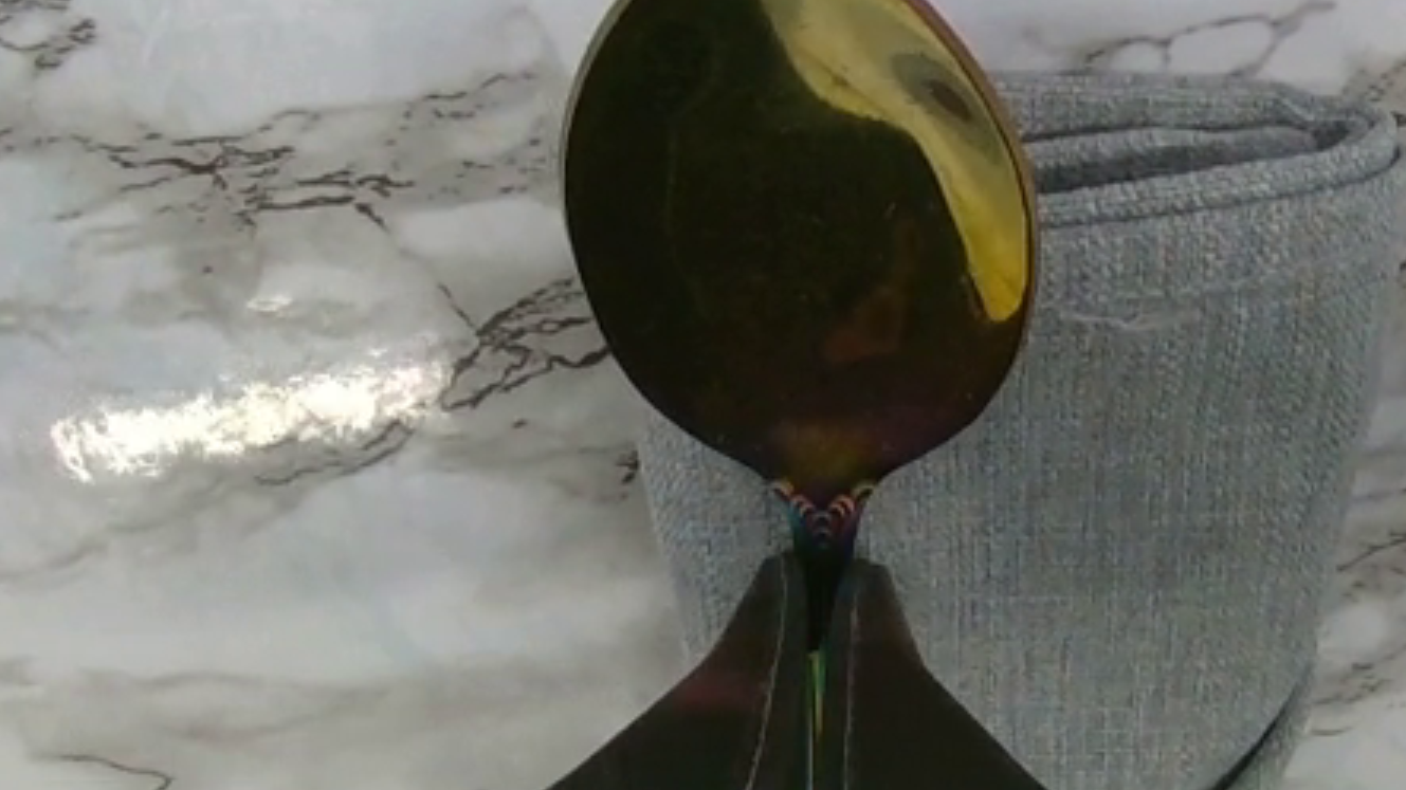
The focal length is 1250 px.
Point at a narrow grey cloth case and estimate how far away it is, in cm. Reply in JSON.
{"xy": [1112, 559], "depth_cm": 15.4}
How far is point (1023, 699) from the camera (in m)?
0.16
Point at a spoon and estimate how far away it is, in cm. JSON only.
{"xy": [801, 217], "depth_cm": 11.5}
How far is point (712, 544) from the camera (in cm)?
15.9
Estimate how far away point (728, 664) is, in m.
0.11
